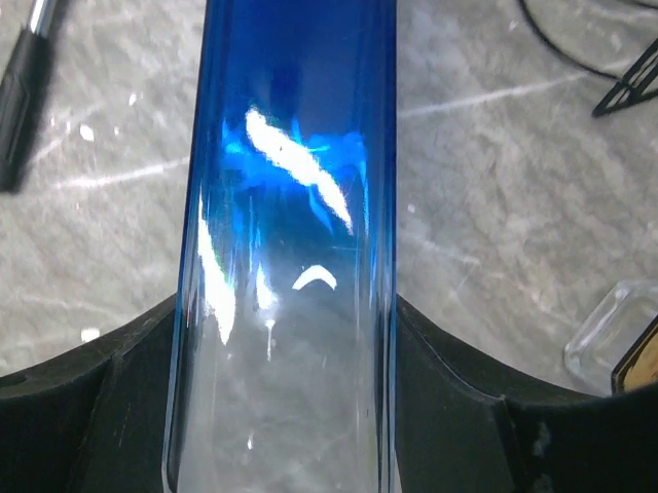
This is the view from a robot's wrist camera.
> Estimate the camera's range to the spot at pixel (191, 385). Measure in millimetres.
Depth: 113 mm.
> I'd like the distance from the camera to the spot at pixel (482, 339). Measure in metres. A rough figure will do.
I'd estimate 0.24 m.
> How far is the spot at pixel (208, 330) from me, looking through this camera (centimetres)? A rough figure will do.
Roughly 12 cm from the viewpoint.
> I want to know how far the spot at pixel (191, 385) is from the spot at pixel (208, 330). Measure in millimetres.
Around 15 mm, point to point.
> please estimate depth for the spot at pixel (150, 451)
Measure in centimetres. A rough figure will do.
It's roughly 10 cm from the lens.
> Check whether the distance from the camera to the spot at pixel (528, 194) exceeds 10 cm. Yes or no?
yes
